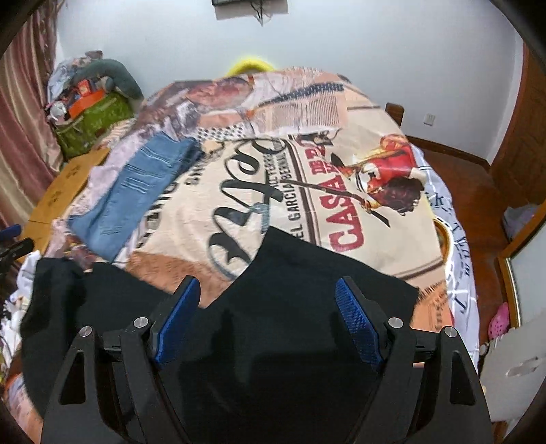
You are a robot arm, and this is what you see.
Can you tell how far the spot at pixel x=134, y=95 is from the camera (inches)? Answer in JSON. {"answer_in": 43.3}
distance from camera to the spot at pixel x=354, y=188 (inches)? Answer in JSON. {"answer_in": 9.5}
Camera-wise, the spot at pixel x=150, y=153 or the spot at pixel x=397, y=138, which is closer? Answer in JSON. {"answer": "spot at pixel x=397, y=138"}
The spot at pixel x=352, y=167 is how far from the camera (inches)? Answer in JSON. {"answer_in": 11.6}
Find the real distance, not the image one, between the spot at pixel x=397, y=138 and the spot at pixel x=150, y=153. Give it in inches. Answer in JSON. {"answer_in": 19.6}
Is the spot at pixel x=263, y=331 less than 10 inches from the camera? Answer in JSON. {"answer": true}
